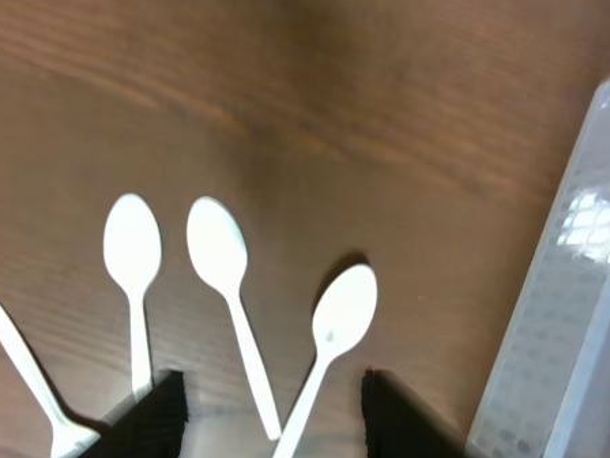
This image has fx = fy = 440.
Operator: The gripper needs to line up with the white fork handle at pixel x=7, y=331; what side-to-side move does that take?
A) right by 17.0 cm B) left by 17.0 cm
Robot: B
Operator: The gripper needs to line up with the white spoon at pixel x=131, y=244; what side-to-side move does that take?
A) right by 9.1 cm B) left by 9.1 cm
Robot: B
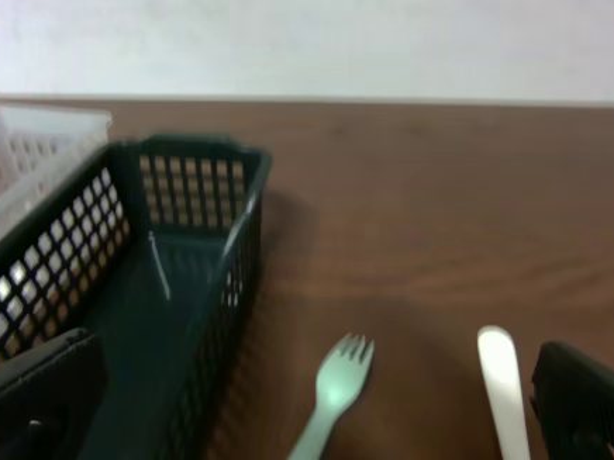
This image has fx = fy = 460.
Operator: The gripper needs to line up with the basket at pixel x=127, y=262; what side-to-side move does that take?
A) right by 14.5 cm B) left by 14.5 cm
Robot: B
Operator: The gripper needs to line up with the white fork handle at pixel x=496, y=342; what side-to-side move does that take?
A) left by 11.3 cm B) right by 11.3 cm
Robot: B
